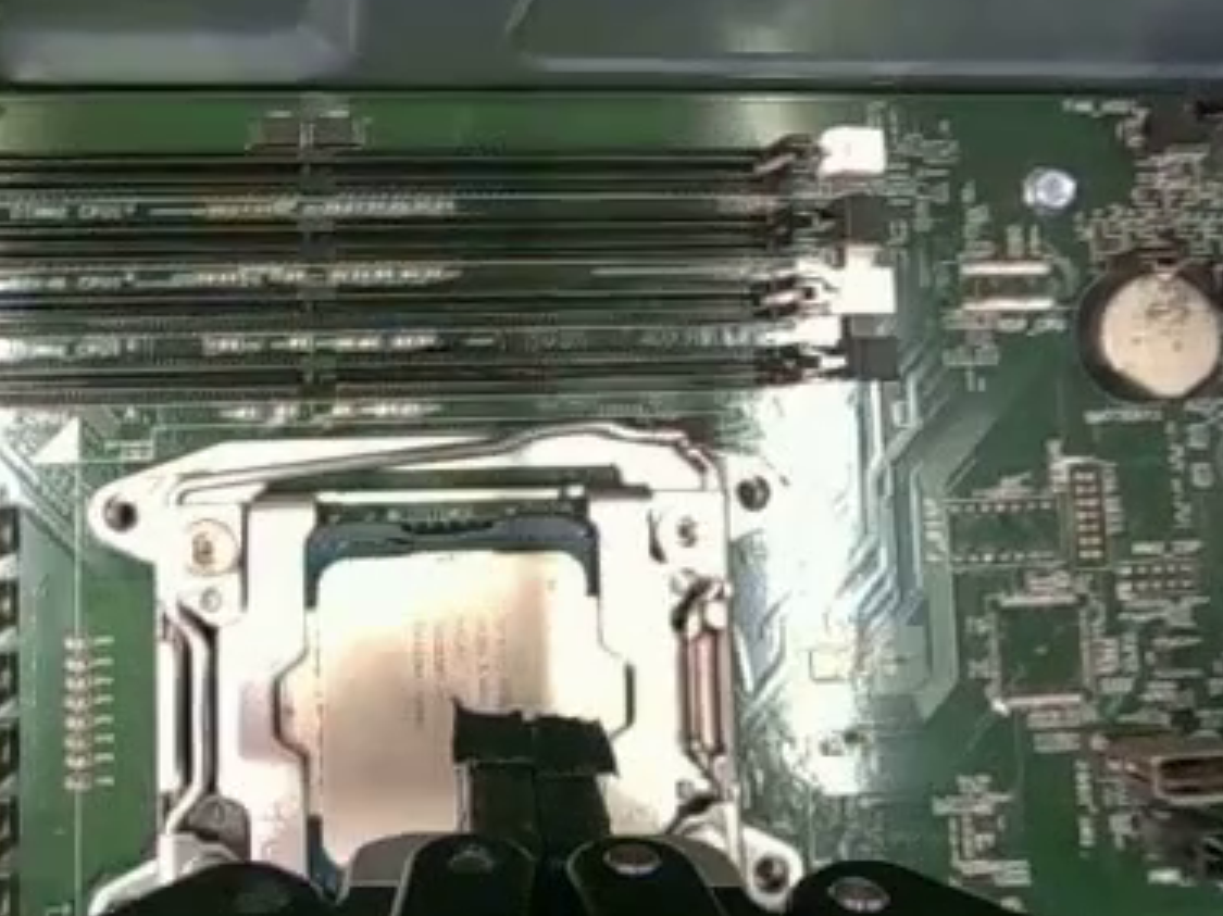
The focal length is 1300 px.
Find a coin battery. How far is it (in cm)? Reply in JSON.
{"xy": [1152, 330], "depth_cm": 20.4}
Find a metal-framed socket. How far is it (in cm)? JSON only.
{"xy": [171, 604], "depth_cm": 18.5}
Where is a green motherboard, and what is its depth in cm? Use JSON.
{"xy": [976, 555], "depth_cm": 20.3}
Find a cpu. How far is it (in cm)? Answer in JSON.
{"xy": [412, 660], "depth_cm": 18.4}
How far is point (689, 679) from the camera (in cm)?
19.0
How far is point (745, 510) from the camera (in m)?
0.199
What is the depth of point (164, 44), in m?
0.189
